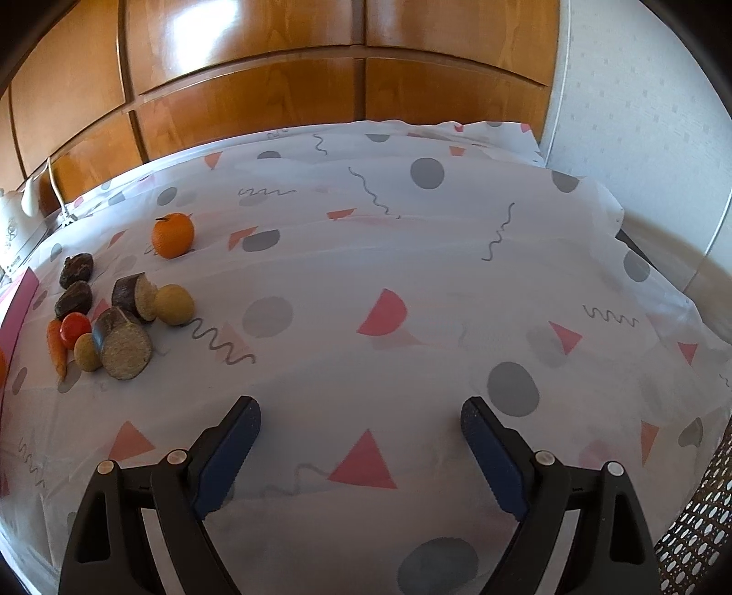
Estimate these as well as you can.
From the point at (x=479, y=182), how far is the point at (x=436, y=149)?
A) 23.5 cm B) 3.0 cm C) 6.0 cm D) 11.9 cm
D
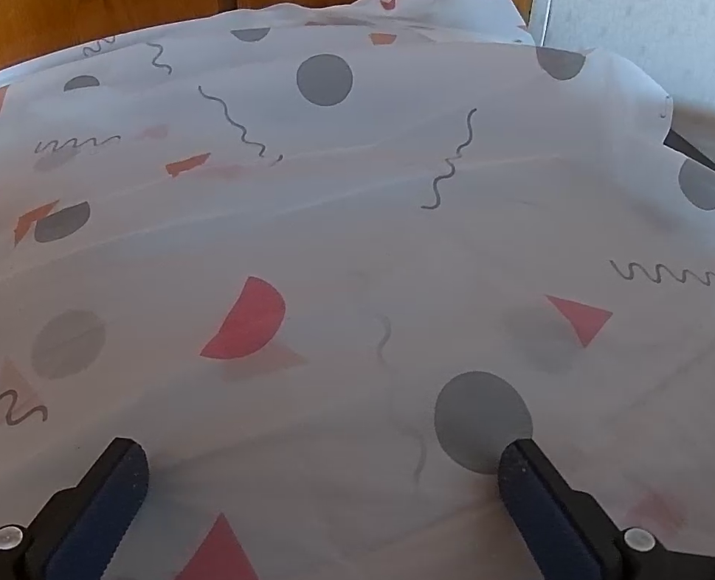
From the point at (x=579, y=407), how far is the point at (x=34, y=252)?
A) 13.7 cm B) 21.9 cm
B
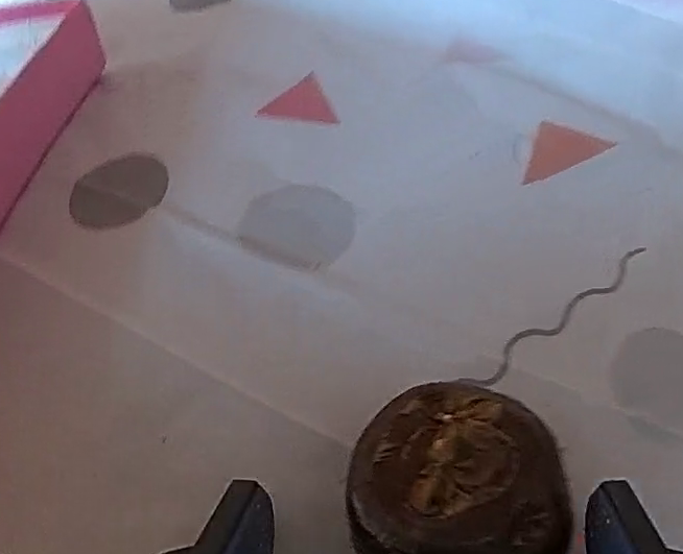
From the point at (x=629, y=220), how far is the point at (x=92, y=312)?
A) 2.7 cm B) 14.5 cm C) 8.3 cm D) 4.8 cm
B
